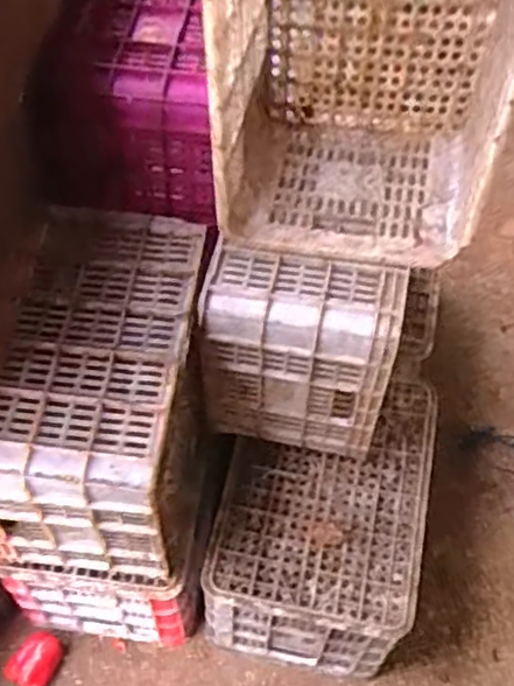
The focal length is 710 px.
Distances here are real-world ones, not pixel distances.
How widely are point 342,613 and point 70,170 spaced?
2.687 ft

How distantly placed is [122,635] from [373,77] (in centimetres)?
106.6

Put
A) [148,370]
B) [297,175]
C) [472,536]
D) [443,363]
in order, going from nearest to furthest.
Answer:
1. [148,370]
2. [297,175]
3. [472,536]
4. [443,363]

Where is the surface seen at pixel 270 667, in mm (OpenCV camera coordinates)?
(28, 637, 1302)

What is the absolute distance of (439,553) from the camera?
1469 mm

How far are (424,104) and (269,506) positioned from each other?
0.684 meters

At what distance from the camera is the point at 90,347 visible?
3.274ft

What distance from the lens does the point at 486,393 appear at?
5.625 feet

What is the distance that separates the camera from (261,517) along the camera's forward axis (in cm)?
120.2

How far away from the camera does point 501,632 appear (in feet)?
4.470

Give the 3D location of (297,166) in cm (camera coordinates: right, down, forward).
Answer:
(6.1, -27.2, 124.1)

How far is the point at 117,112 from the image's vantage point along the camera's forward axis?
1099 millimetres

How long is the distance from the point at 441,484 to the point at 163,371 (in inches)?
33.48

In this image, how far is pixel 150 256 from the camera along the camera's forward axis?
43.80 inches

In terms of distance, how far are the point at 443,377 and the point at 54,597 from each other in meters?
1.018

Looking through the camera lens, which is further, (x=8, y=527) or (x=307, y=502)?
(x=307, y=502)

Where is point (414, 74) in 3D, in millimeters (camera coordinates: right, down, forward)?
(229, -383, 1177)

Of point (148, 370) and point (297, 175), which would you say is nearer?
point (148, 370)

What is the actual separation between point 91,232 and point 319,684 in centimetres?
91.8

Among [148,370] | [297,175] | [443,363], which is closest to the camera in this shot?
[148,370]

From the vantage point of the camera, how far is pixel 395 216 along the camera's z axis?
3.690ft

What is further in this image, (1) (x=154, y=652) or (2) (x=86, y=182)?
(1) (x=154, y=652)

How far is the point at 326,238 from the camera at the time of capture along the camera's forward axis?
112.1 centimetres
